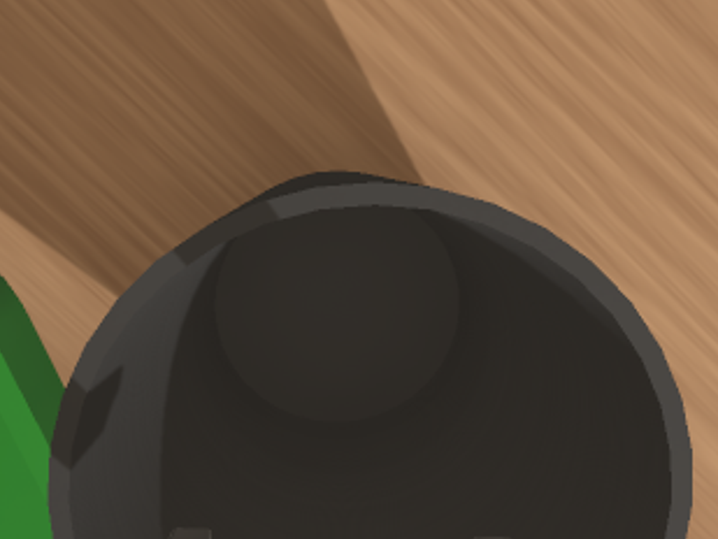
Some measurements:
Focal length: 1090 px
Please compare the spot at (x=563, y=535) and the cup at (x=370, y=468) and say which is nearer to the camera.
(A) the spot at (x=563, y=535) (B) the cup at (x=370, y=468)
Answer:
A
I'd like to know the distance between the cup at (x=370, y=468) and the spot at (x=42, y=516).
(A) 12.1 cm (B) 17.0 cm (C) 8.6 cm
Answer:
C
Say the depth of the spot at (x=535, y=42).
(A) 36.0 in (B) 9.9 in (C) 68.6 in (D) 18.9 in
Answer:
B
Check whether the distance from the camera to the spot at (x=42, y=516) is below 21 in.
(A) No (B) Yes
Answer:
B
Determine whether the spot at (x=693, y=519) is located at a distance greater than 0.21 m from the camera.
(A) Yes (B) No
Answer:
A
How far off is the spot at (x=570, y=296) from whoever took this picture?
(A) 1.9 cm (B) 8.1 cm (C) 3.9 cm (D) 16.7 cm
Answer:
D
